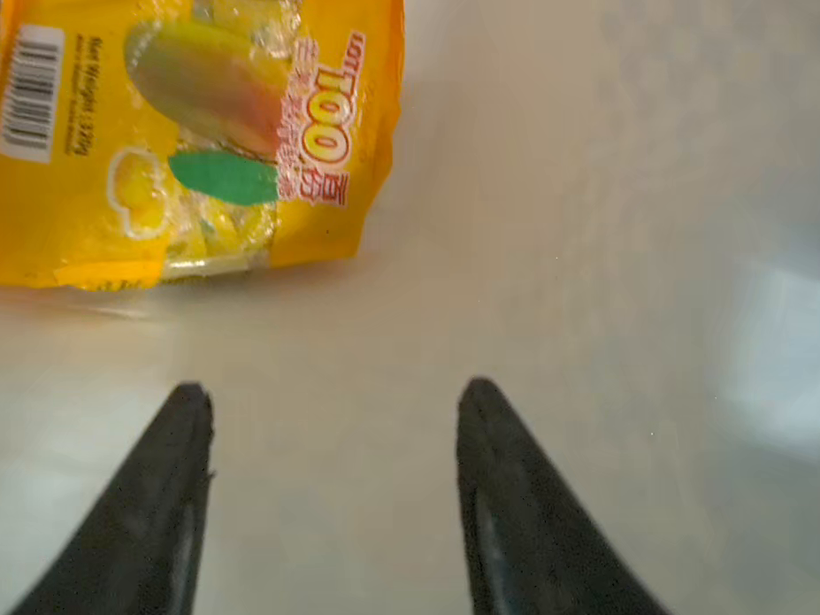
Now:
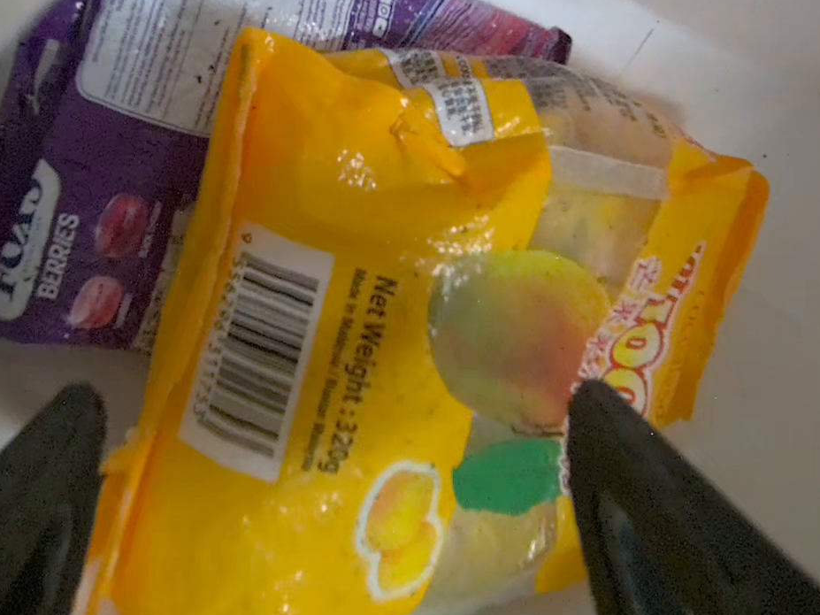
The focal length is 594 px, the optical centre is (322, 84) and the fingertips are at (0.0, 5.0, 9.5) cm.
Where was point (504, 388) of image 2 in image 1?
[206, 116]
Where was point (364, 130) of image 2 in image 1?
out of view
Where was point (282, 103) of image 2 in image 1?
out of view
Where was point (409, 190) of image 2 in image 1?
out of view
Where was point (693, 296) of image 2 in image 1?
[368, 74]
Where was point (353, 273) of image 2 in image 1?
[76, 38]
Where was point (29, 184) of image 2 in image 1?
out of view
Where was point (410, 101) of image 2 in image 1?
out of view
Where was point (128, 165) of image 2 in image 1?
out of view
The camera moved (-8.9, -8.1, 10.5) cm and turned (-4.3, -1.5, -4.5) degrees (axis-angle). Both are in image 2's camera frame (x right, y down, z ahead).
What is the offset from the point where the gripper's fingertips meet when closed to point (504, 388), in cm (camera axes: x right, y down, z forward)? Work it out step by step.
Match in image 1: (206, 116)
Lens distortion: small
Corrected for the turn = (206, 116) rotated by (4.3, 1.5, 4.5) degrees = (222, 63)
Parallax in y = 63 − 388 = -325 px
Pixels from centre = 63 − 84 = -21 px
Depth = (focal length × move down − pixels from centre × move ahead) ÷ parallax = (594 × (-8.1) − (-21) × 10.5) ÷ (-325) = (-4811.4 − (-220.5)) ÷ (-325) = -4590.9 ÷ (-325) = 14.1 cm
Right of the camera ≈ 4.3 cm
Down from the camera ≈ 6.8 cm
From the fingertips = (right, down, depth) − fingertips = (4.3, 6.8, 14.1) − (0.0, 5.0, 9.5) = (4.3, 1.8, 4.6) cm
Between the fingers? no
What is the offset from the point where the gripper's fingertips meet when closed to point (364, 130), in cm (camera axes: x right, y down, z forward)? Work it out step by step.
Match in image 1: out of view, so can't triangulate
Depth ≈ 13.2 cm
Right of the camera = (x − centre x) × depth ÷ focal length = (364 − 322) × 13.2 ÷ 594 = 0.9 cm
Down from the camera = (y − centre y) × depth ÷ focal length = (130 − 84) × 13.2 ÷ 594 = 1.0 cm
From the fingertips = (right, down, depth) − fingertips = (0.9, 1.0, 13.2) − (0.0, 5.0, 9.5) = (0.9, -4.0, 3.7) cm
Between the fingers? no
